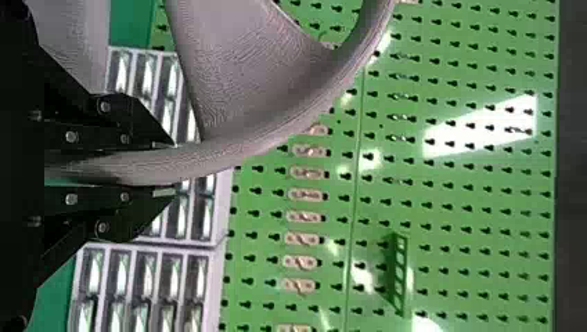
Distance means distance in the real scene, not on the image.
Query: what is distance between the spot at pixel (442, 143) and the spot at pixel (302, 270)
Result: about 43.6 centimeters
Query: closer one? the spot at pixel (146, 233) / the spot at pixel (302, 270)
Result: the spot at pixel (146, 233)
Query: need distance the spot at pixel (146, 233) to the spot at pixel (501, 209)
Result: about 76.3 centimeters
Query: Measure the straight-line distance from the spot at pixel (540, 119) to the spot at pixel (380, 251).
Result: about 51.2 centimeters
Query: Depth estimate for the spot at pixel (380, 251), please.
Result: about 67.1 centimeters
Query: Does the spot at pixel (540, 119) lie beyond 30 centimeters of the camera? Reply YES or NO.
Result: YES
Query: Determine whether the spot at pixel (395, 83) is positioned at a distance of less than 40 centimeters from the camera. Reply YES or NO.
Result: NO
